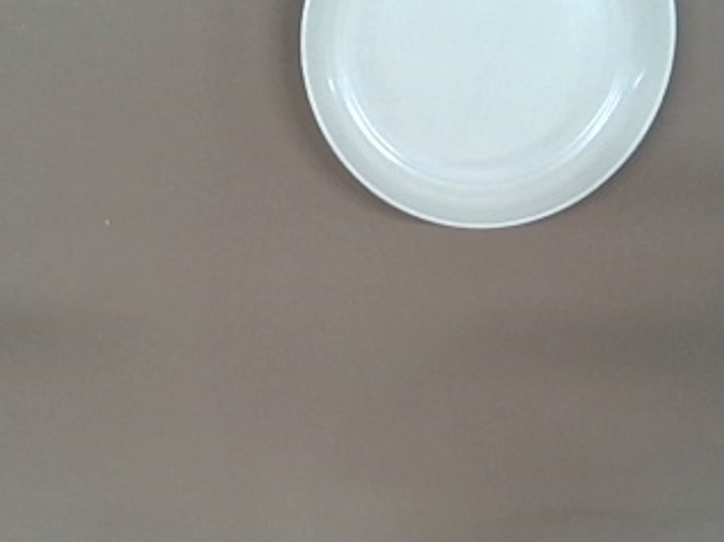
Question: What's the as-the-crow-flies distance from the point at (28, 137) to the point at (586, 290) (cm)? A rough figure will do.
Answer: The direct distance between the point at (28, 137) and the point at (586, 290) works out to 34 cm.

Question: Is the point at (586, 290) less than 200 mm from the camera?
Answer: nope

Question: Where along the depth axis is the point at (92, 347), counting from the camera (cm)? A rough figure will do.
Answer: The estimated depth of the point at (92, 347) from the camera is 56 cm.

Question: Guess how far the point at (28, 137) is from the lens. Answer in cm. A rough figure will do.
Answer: The range from the camera to the point at (28, 137) is 51 cm.

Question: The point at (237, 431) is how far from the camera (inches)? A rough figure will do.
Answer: The point at (237, 431) has a depth from the camera of 23 in.

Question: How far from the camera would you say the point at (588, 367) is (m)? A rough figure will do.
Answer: Looking through the camera, the point at (588, 367) is about 0.55 m away.

